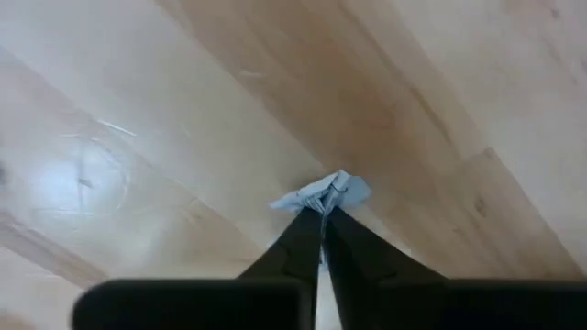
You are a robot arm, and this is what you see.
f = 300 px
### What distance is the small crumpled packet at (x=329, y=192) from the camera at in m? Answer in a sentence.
It's 0.096 m away.

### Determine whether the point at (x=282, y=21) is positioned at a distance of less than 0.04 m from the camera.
No

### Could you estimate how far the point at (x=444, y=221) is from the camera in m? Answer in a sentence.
It's roughly 0.094 m from the lens.

